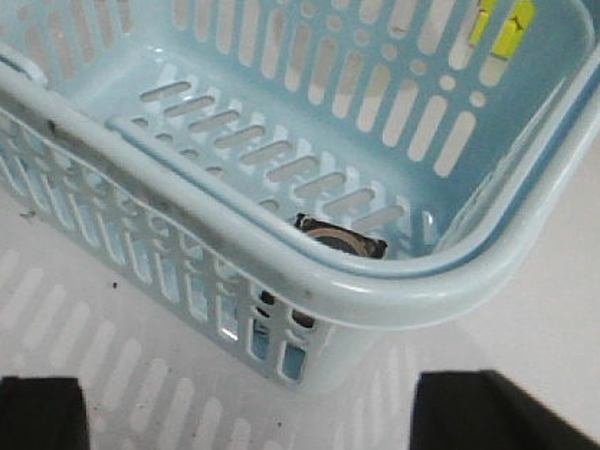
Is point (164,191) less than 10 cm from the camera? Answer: No
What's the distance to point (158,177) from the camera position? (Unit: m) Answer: Looks like 0.232 m.
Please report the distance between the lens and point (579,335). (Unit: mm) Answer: I'd say 440 mm.
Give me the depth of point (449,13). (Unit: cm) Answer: About 37.9 cm from the camera.
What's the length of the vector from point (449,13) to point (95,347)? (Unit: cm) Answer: My estimate is 26.3 cm.
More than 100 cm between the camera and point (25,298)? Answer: No
